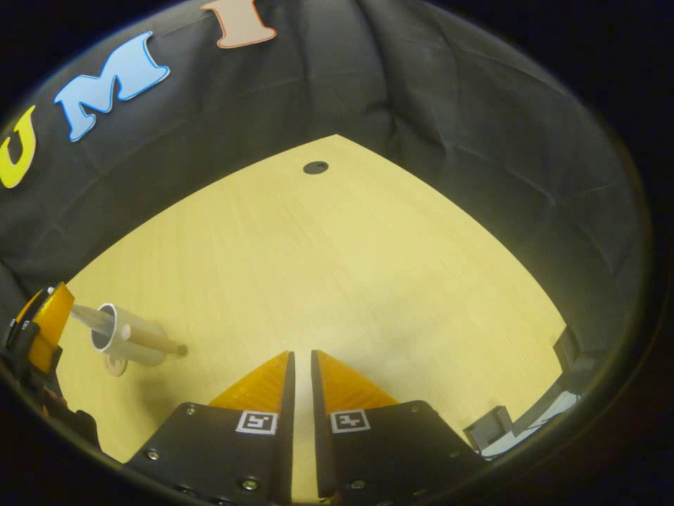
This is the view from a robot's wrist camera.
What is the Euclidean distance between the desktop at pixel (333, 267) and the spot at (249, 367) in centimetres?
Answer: 18.4
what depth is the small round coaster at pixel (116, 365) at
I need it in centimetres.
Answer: 21.7
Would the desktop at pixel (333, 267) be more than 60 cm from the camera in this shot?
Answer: nope
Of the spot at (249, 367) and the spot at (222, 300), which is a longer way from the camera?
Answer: spot at (222, 300)
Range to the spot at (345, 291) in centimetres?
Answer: 28.9
